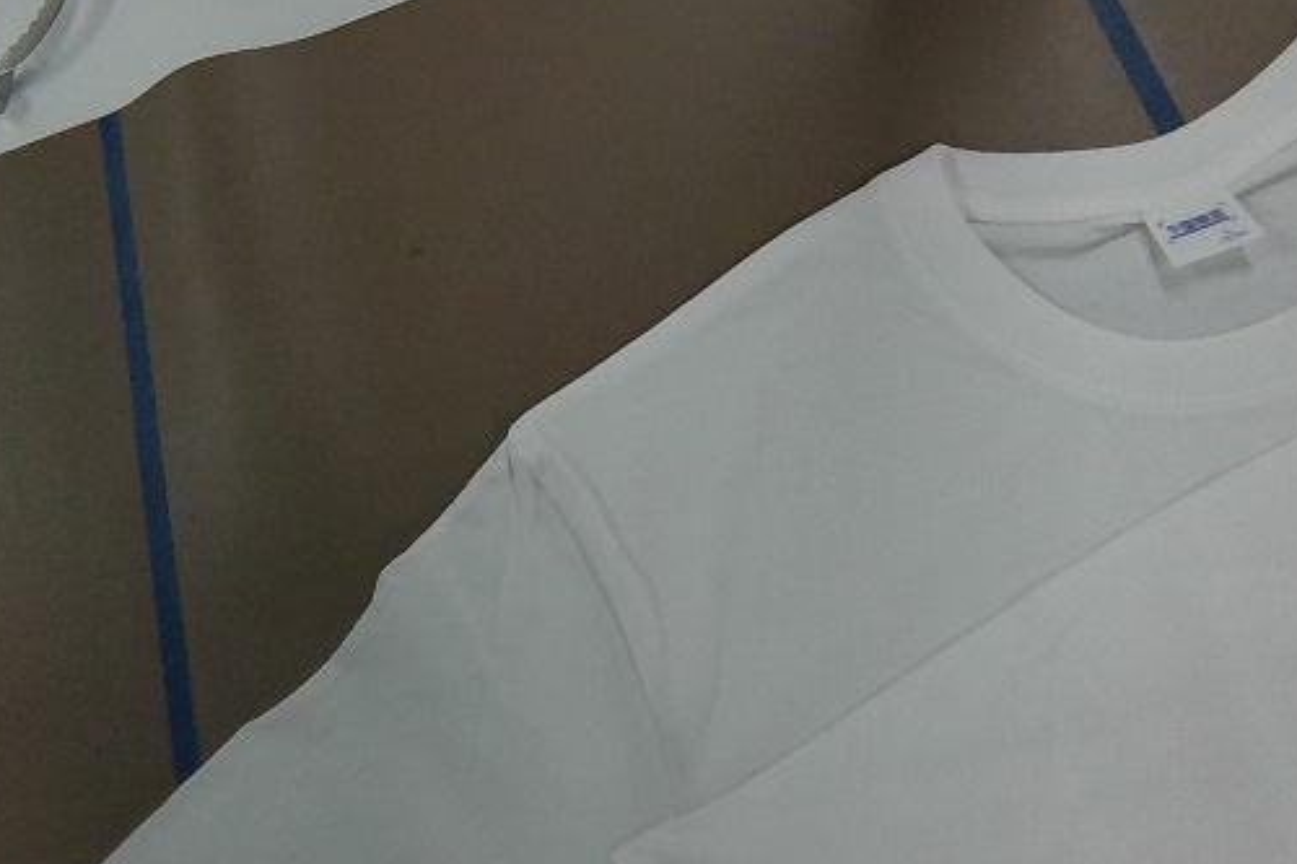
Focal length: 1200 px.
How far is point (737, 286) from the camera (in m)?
0.44
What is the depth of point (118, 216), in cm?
50.9
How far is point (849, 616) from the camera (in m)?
0.39
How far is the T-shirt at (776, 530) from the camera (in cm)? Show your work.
Real size ~ 14.4 cm
Edge pixels: (646, 336), (885, 691)
Size in pixels = sqrt((885 - 646)**2 + (691 - 336)**2) = 428 px
Distance = focal length * real size / size in pixels = 1200 * 14.4 / 428 = 40.4 cm
